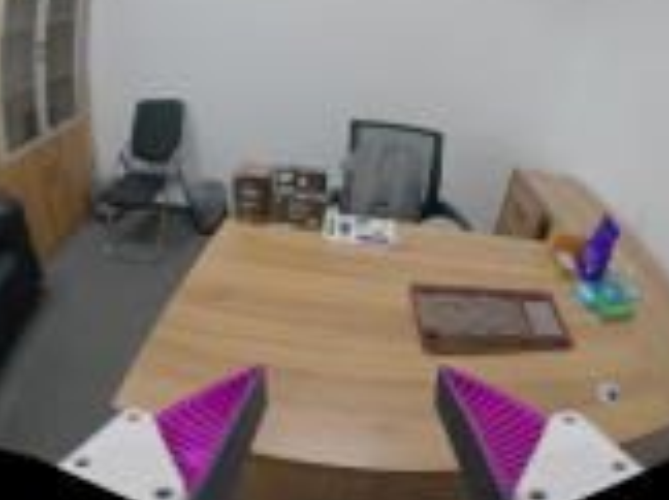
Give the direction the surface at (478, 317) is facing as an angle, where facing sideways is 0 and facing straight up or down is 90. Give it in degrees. ~89°
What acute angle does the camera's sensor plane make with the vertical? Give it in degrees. ~35°
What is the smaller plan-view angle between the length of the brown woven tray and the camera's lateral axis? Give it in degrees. ~3°
